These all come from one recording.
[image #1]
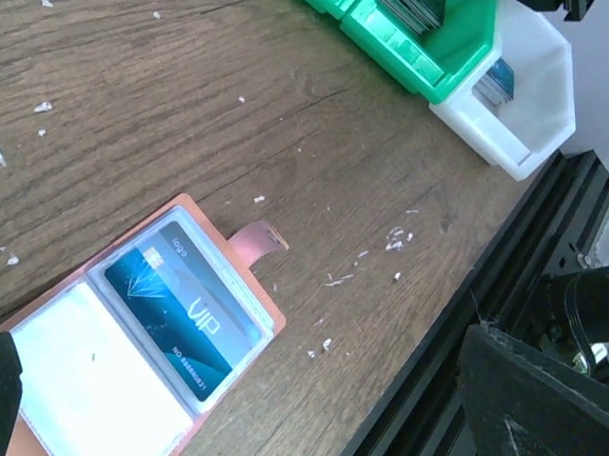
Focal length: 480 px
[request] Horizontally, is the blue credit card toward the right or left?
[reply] left
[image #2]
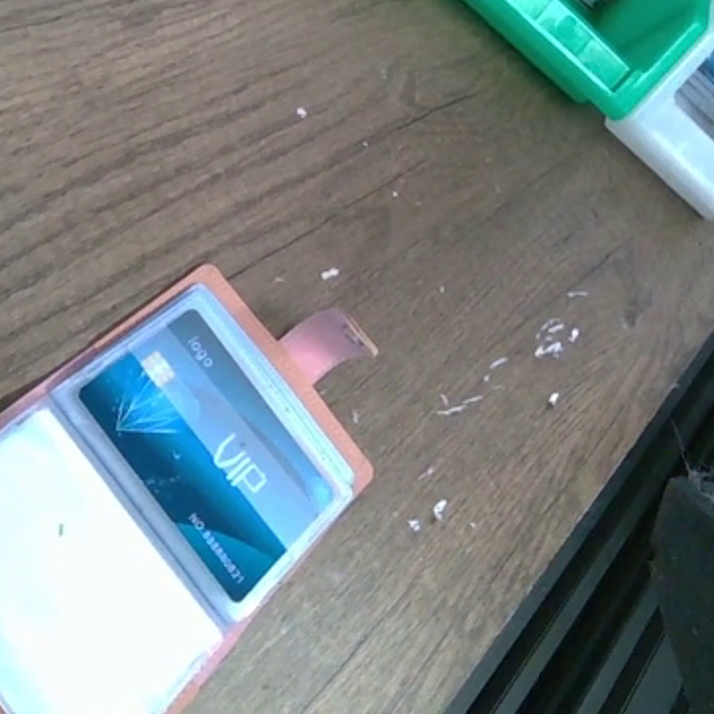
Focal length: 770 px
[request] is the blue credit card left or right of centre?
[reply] left
